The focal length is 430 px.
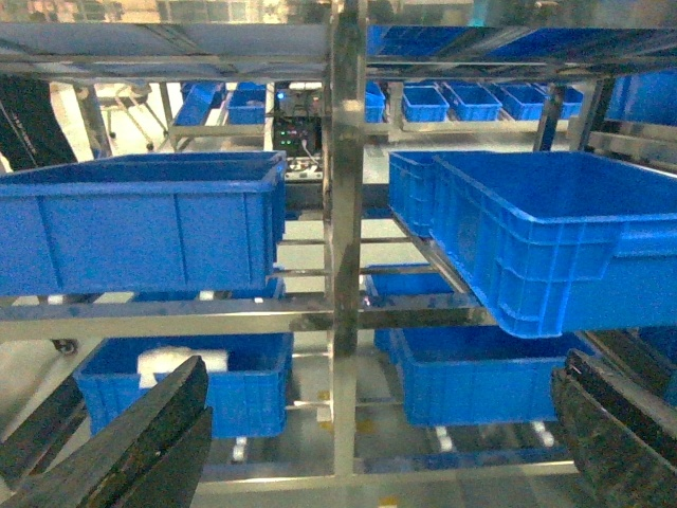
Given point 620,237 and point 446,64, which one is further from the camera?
point 446,64

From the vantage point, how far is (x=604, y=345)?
1.225 metres

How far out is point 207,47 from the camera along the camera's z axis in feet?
2.002

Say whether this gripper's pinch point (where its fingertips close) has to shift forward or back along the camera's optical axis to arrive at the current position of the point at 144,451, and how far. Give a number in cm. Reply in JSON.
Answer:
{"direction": "back", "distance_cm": 2.7}

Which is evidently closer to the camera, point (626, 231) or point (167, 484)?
point (167, 484)

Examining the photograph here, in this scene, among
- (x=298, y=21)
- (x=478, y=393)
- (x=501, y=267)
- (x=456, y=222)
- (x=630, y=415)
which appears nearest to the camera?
(x=630, y=415)

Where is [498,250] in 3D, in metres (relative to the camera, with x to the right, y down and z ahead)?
(0.198, -0.019, 0.563)

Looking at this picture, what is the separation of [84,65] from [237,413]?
72.9 centimetres

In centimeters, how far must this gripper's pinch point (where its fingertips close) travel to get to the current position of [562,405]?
4.4

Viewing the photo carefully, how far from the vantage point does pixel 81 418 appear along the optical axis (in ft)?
3.407

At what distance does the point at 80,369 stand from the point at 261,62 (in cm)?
71.7

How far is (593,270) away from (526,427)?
25.58 inches

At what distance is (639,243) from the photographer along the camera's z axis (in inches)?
19.24

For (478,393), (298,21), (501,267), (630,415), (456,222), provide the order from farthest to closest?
1. (478,393)
2. (456,222)
3. (501,267)
4. (298,21)
5. (630,415)

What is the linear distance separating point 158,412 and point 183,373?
0.013 meters

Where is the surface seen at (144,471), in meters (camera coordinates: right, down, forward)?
(-0.035, 0.036, 0.073)

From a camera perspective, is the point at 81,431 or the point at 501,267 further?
the point at 81,431

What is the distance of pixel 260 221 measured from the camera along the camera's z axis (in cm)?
64.3

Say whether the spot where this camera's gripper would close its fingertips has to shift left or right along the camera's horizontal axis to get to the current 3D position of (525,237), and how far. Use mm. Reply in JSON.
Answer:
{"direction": "right", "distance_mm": 199}

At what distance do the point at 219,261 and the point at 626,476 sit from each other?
0.634 m

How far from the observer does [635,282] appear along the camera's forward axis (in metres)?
0.527

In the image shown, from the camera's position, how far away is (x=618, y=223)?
48.5 centimetres

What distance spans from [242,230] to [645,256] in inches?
21.01

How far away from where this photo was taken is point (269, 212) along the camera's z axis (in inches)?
26.37

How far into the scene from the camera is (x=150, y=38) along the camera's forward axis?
0.549 meters

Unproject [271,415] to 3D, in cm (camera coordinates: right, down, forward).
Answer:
(-16.4, 32.2, 91.2)

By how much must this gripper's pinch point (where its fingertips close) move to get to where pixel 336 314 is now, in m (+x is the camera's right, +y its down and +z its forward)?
(-0.026, 0.053, 0.543)
